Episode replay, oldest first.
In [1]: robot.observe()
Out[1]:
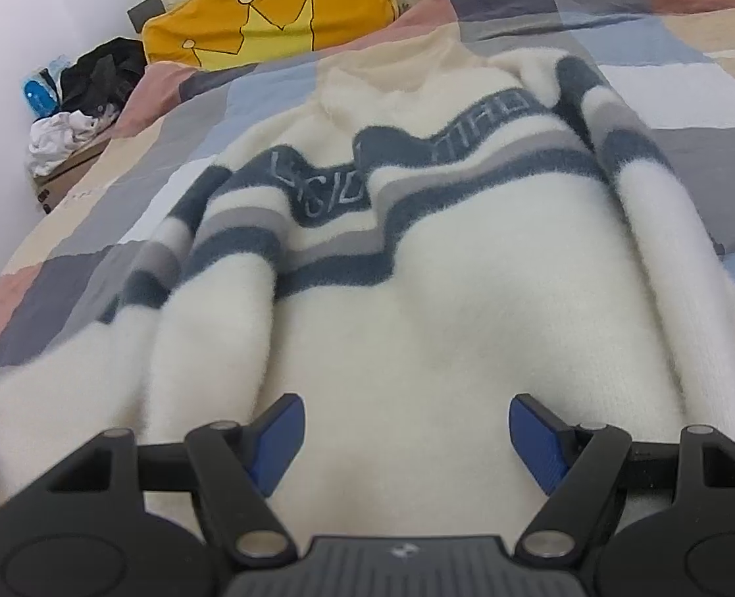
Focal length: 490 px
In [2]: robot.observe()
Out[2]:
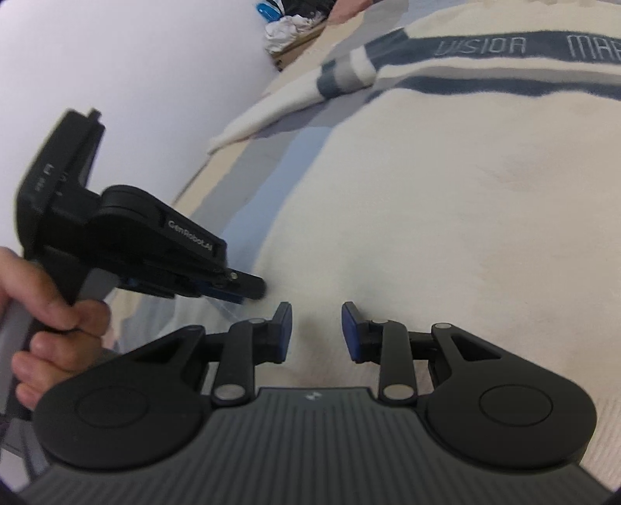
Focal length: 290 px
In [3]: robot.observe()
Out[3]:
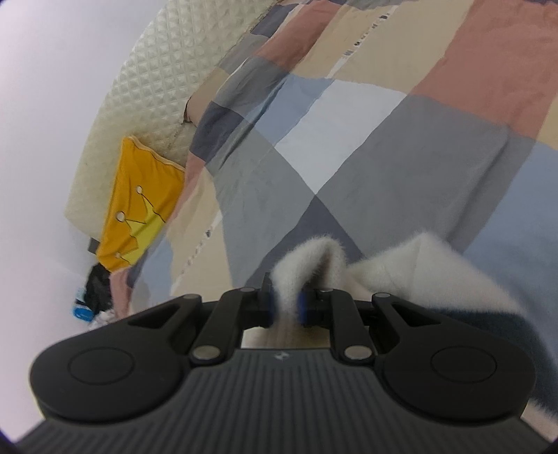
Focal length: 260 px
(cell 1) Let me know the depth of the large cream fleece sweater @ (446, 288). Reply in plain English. Close to 223 mm.
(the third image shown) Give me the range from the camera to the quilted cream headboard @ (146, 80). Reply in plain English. Close to 823 mm.
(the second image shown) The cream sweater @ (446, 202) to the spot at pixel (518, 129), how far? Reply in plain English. About 95 mm apart.
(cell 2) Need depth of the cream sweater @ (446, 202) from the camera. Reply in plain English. Roughly 182 mm from the viewpoint.
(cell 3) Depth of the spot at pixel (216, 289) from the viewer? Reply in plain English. Close to 378 mm.
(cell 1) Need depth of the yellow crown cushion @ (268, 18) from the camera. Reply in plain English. Its depth is about 924 mm.
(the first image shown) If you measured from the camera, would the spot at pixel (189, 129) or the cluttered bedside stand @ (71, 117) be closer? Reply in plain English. The spot at pixel (189, 129) is nearer the lens.
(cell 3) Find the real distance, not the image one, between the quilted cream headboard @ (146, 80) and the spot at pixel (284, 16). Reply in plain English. The distance is about 577 mm.
